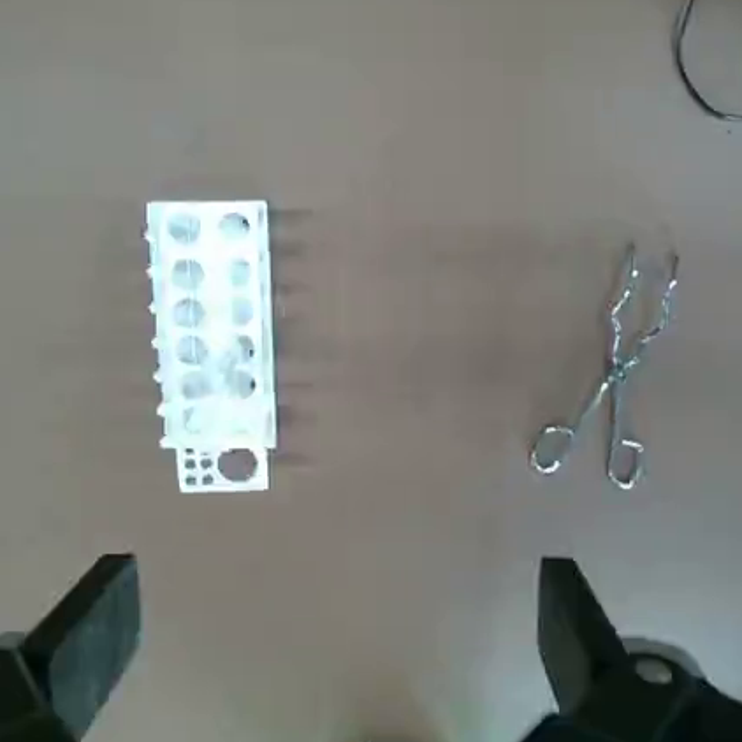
- the white test tube rack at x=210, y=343 vertical displacement from gripper boresight, wrist camera (m): up by 0.007
- the white test tube rack L-R distance from jaws (m): left by 0.124
- forward reach from fingertips to the white test tube rack (m): 0.356
